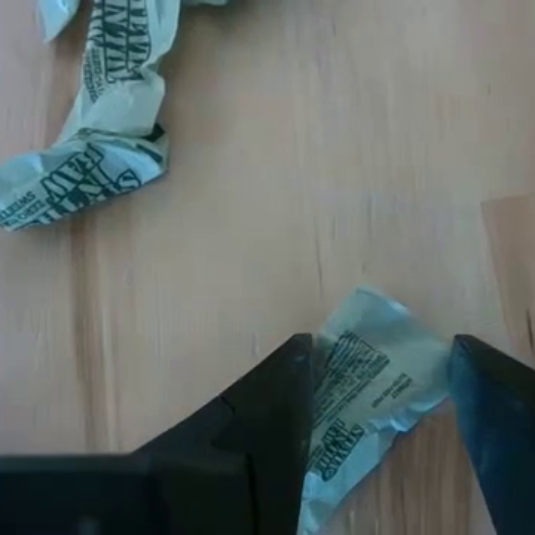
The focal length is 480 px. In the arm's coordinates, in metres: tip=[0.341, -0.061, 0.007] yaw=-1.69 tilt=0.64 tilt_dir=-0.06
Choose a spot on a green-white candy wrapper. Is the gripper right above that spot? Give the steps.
Green-white candy wrapper: at (367, 390)
Spot straight below the gripper: (386, 356)
Offset right in the image ≈ -0.004 m
Offset up in the image ≈ -0.007 m
Image right, in the arm's axes = (cos(yaw), sin(yaw)) = (cos(-1.69), sin(-1.69)) = (-0.119, -0.993)
Image up, in the arm's axes = (-sin(yaw), cos(yaw)) = (0.993, -0.119)
Move = offset right × image right + offset up × image up = -0.004 × (-0.119, -0.993) + (-0.007) × (0.993, -0.119) = (-0.006, 0.005) m
New position = tip + move = (0.341, -0.061) + (-0.006, 0.005) = (0.335, -0.056) m
Length of the move = √((-0.006)² + 0.005²) = 0.008 m
Lined up (within 0.02 m)? 0.008 < 0.02, so yes
